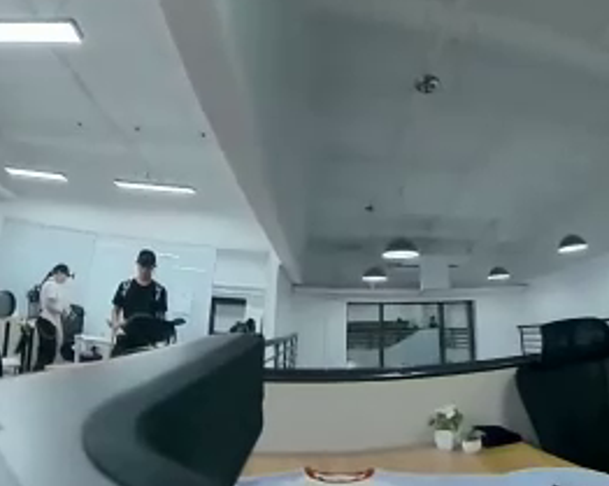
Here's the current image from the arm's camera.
depth of pixel (389, 252)
(a) 30 feet
(b) 16 feet
(c) 57 feet
(d) 105 feet
Answer: (b) 16 feet
Camera distance of pixel (410, 24)?
(a) 8 feet
(b) 5 feet
Answer: (a) 8 feet
Checking: how far is pixel (345, 149) from my camera right now?
(a) 22 feet
(b) 14 feet
(c) 35 feet
Answer: (b) 14 feet
Looking at this photo, what's the depth of pixel (356, 98)?
(a) 51 feet
(b) 19 feet
(c) 31 feet
(d) 11 feet
Answer: (d) 11 feet
At what distance from the camera does pixel (382, 419) appear?
(a) 2 feet
(b) 4 feet
Answer: (b) 4 feet
Judging from the image, how far is pixel (410, 24) from pixel (382, 419)?
(a) 3 feet
(b) 9 feet
(c) 5 feet
Answer: (b) 9 feet
How far is pixel (219, 129) from where the picture was taken?
(a) 7 feet
(b) 14 feet
Answer: (a) 7 feet
